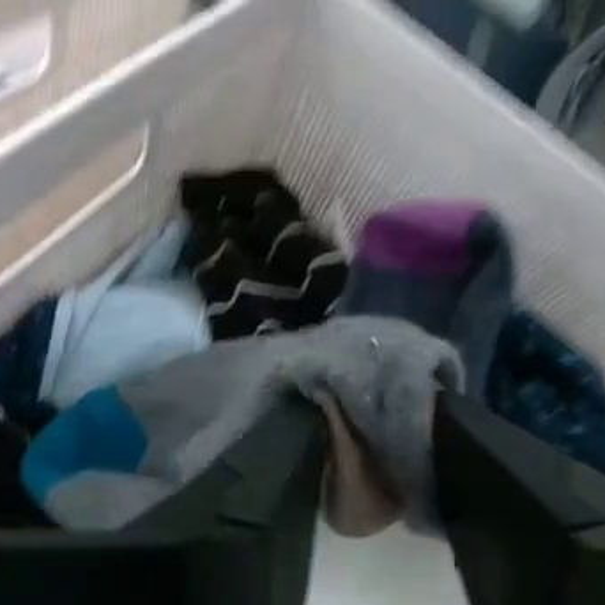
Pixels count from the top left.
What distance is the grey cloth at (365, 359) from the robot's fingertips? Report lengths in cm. 1.8
